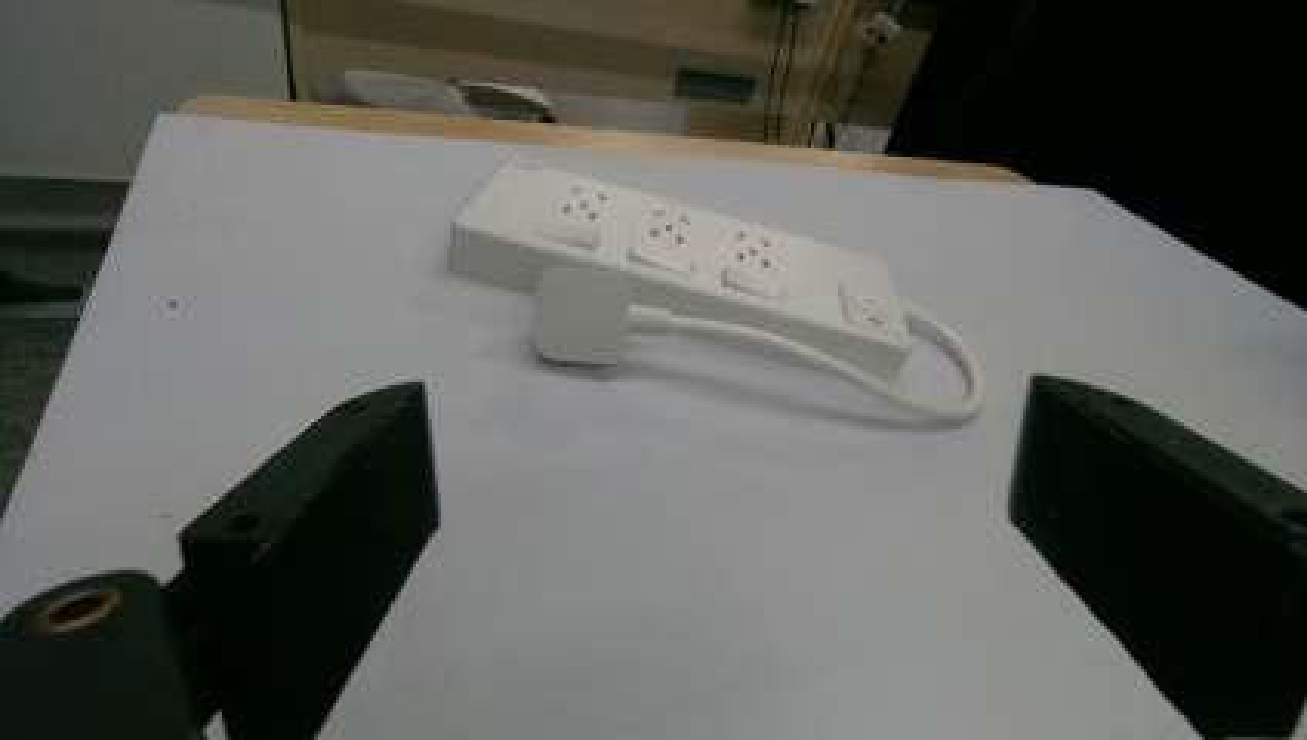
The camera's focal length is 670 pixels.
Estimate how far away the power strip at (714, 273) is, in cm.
31.2
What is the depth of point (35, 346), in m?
0.99
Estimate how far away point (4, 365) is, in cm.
95.0
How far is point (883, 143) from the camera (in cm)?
182.1
